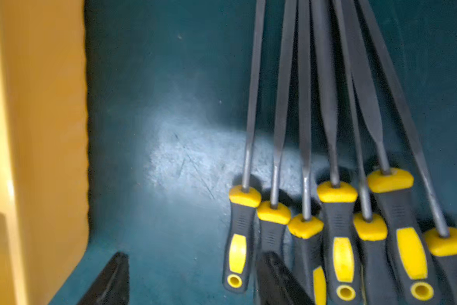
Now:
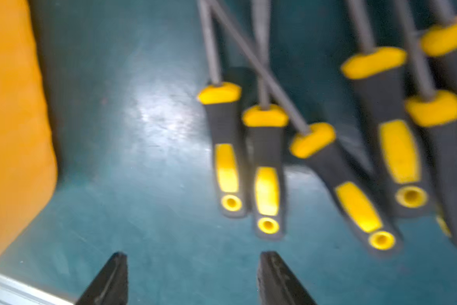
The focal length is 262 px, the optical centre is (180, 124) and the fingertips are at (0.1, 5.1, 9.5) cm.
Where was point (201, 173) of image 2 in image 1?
[212, 249]
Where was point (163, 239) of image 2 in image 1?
[174, 303]
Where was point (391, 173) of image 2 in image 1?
[335, 273]
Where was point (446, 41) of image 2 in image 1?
[382, 185]
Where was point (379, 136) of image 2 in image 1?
[333, 246]
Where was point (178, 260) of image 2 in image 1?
out of view
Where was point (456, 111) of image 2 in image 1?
[382, 234]
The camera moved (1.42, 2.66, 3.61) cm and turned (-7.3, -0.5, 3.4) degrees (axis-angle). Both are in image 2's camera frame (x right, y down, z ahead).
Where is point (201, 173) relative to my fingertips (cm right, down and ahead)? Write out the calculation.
Same point in image 1: (212, 249)
Lens distortion: small, but non-square pixels can throw off triangulation
Depth: about 13.4 cm
Right of the camera: about 1.1 cm
Down from the camera: about 2.3 cm
Offset = (right, down, depth) - fingertips = (1.1, 2.3, 13.4) - (0.1, 5.1, 9.5) = (1.0, -2.8, 3.9) cm
Between the fingers? no
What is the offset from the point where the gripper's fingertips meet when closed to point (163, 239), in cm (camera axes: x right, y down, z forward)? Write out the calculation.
Same point in image 1: (174, 303)
Lens distortion: small
Without the rotation = (174, 303) rotated by (7.3, 0.5, -3.4) degrees = (186, 258)
Disparity in x = 186 - 163 = 23 px
Pixels from centre = 186 - 180 = 6 px
Depth = (focal length * move right - pixels from centre * move ahead) / disparity = (262 * 1.42 - 6 * 3.61) / 23 = (372.04 - 21.66) / 23 = 350.38 / 23 = 15.2 cm
Right of the camera: about -1.0 cm
Down from the camera: about 6.2 cm
Offset = (right, down, depth) - fingertips = (-1.0, 6.2, 15.2) - (0.1, 5.1, 9.5) = (-1.1, 1.1, 5.7) cm
Between the fingers? no
